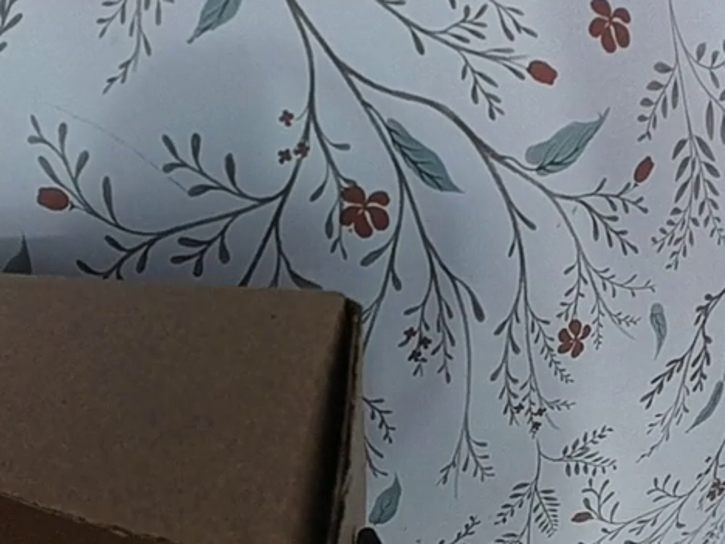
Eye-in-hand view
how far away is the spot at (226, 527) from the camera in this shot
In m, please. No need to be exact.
0.05
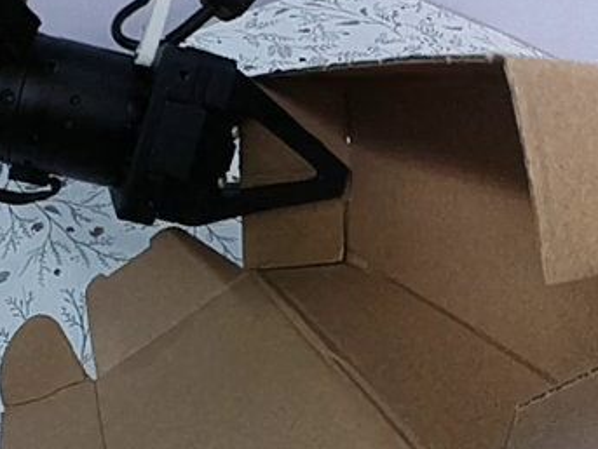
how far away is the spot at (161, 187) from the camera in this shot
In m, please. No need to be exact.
0.21
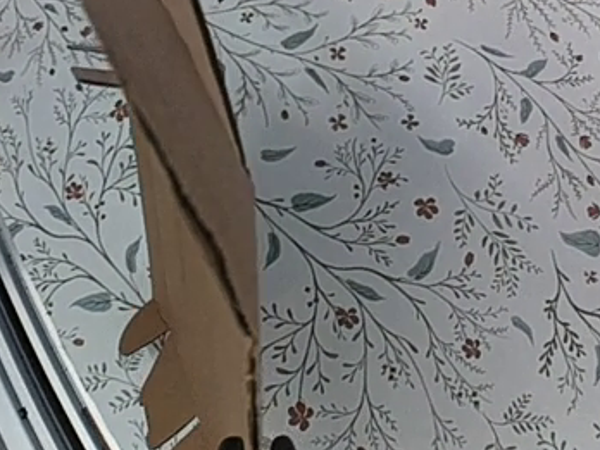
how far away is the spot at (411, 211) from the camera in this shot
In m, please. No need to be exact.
0.42
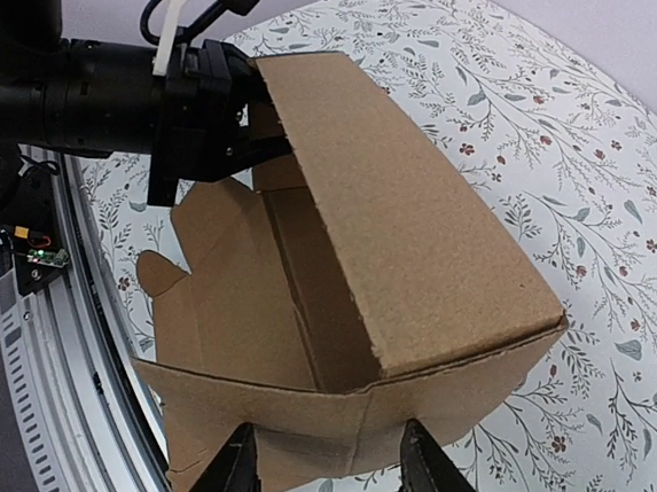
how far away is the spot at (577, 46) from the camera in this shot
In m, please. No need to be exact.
0.48
